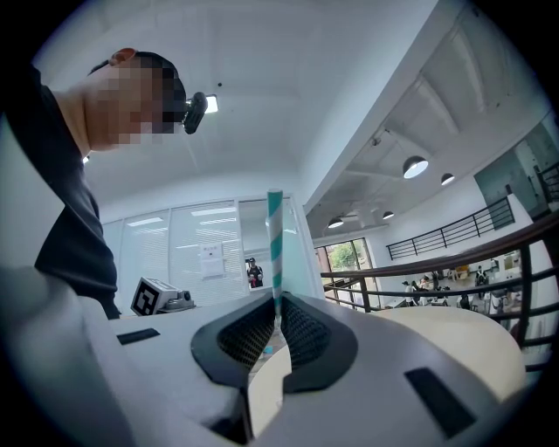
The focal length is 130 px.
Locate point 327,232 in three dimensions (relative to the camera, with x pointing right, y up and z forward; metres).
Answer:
(1.880, -0.282, 5.055)

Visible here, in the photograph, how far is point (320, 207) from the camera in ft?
16.476

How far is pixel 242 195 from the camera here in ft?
6.862

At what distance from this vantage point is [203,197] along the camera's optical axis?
195.8 cm

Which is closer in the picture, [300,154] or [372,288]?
[300,154]

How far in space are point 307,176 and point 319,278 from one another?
1612 millimetres

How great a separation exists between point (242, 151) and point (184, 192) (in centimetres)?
133.8

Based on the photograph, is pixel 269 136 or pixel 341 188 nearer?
pixel 269 136

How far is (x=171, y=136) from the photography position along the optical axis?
1.698 m

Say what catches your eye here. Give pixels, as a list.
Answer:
- straw (274, 245)

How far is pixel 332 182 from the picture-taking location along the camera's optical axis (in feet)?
5.535

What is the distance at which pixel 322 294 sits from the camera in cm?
179.0

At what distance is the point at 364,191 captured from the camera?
187.78 inches

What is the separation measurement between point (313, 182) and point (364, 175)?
311.5 centimetres

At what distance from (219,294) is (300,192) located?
2.062 m

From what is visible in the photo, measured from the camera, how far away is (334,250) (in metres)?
6.174

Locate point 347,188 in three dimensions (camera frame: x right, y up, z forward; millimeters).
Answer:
(2473, 1371, 4439)

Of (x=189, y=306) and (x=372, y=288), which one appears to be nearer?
(x=189, y=306)
